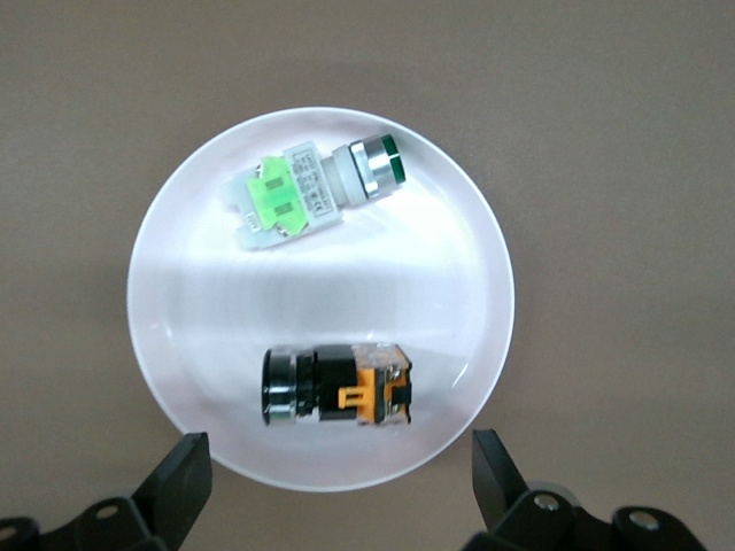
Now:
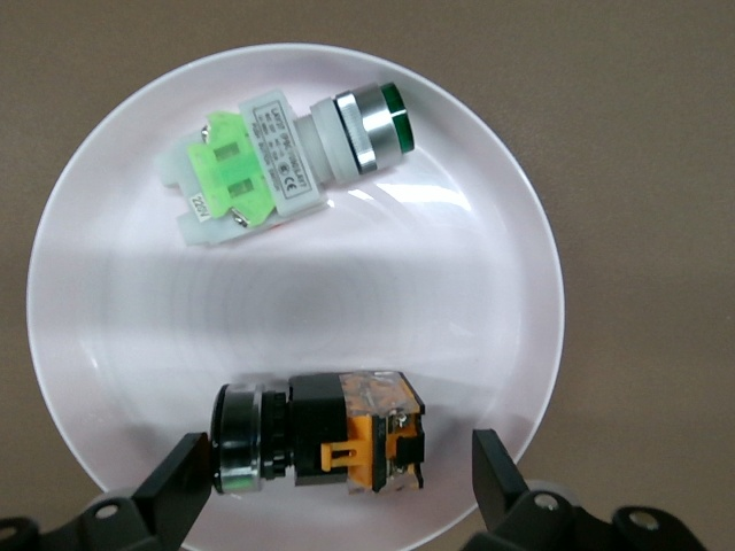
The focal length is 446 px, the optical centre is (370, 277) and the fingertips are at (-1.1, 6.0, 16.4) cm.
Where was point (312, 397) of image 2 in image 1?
[332, 358]
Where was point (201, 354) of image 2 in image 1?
[248, 330]
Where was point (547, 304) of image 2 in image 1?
[502, 294]
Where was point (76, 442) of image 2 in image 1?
[162, 395]
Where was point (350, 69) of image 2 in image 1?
[359, 123]
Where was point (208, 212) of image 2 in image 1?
[258, 226]
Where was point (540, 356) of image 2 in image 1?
[497, 332]
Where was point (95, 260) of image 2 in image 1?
[173, 260]
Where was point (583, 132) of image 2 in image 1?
[533, 166]
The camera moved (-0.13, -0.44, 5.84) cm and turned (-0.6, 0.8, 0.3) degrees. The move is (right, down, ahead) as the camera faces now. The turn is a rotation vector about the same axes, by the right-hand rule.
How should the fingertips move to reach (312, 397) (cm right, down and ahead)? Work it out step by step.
In image 1: (332, 358)
Lens distortion: small
With the camera's turn undone = (332, 358) rotated by (0.6, -0.8, -0.3) degrees = (326, 353)
Disparity in y = 353 - 397 = -44 px
Pixels from centre = 353 - 277 = 76 px
Depth = (focal length * move down - pixels from centre * move ahead) / disparity = (446 * (-0.44) - 76 * 5.84) / (-44) = (-196.24 - 443.84) / (-44) = -640.08 / (-44) = 14.5 cm
Right of the camera = (x - centre x) * depth / focal length = (312 - 370) * 14.5 / 446 = -1.9 cm
Down from the camera = (y - centre y) * depth / focal length = (397 - 277) * 14.5 / 446 = 3.9 cm
From the fingertips = (right, down, depth) - fingertips = (-1.9, 3.9, 14.5) - (-1.1, 6.0, 16.4) = (-0.8, -2.1, -1.9) cm
Would the fingertips close on that exact spot? no
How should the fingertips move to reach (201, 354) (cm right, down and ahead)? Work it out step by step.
In image 1: (248, 330)
Lens distortion: small
With the camera's turn undone = (248, 330) rotated by (0.6, -0.8, -0.3) degrees = (242, 326)
Disparity in x = 242 - 201 = 41 px
Pixels from centre = 242 - 370 = -128 px
Depth = (focal length * move right - pixels from centre * move ahead) / disparity = (446 * (-0.13) - (-128) * 5.84) / 41 = (-57.98 - (-747.52)) / 41 = 689.54 / 41 = 16.8 cm
Right of the camera = (x - centre x) * depth / focal length = (201 - 370) * 16.8 / 446 = -6.4 cm
Down from the camera = (y - centre y) * depth / focal length = (354 - 277) * 16.8 / 446 = 2.9 cm
From the fingertips = (right, down, depth) - fingertips = (-6.4, 2.9, 16.8) - (-1.1, 6.0, 16.4) = (-5.3, -3.1, 0.4) cm
Would the fingertips close on that exact spot? no
